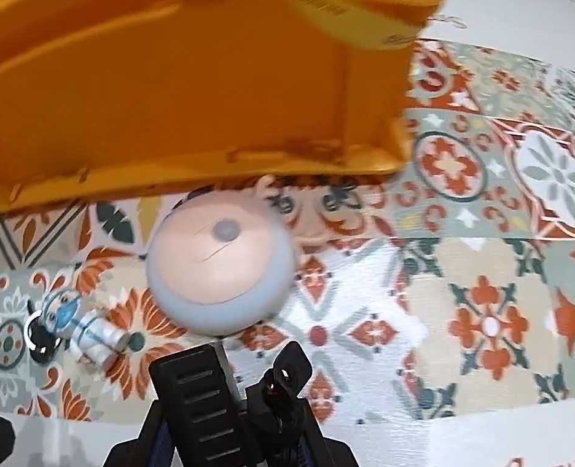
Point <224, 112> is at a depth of 181 millimeters.
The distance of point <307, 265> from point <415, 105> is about 147 millimeters.
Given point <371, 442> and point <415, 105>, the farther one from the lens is point <415, 105>.
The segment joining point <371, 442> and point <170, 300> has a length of 113 millimeters.
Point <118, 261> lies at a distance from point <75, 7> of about 141 millimeters.
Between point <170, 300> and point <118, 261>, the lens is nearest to point <170, 300>.
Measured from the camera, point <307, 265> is 194 millimeters away.
